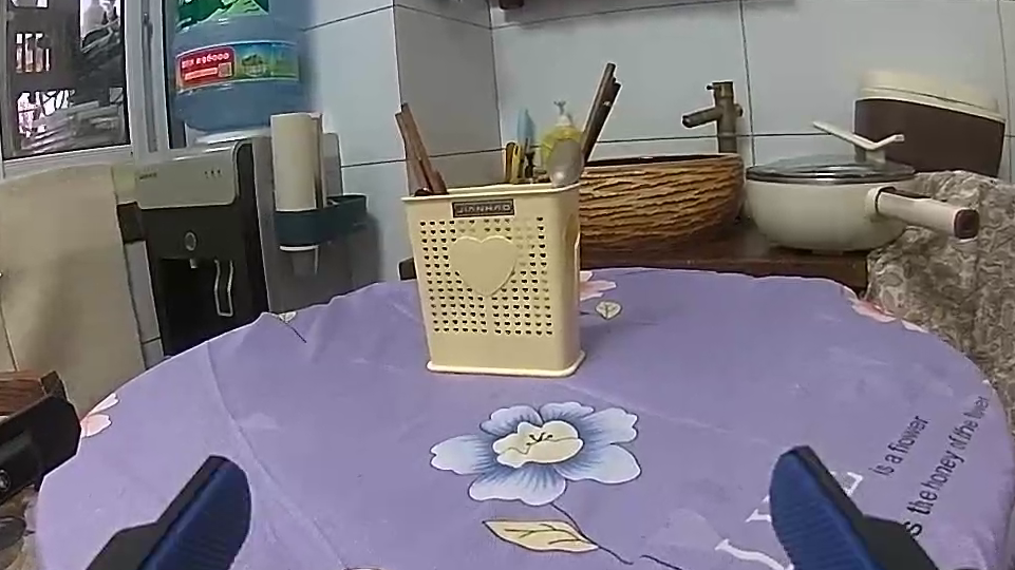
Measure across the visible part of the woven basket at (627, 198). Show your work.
Actual size ~ 13.6 cm
Edge pixels: (659, 158), (664, 242)
Size in pixels = sqrt((664 - 659)**2 + (242 - 158)**2) = 84 px
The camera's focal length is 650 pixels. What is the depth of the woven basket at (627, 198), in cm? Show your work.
Depth = focal length * actual size / size in pixels = 650 * 13.6 / 84 = 105.2 cm
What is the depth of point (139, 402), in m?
0.515
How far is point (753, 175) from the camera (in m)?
0.939
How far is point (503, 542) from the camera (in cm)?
30.3
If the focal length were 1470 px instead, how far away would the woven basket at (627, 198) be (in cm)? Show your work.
Depth = focal length * actual size / size in pixels = 1470 * 13.6 / 84 = 238.0 cm
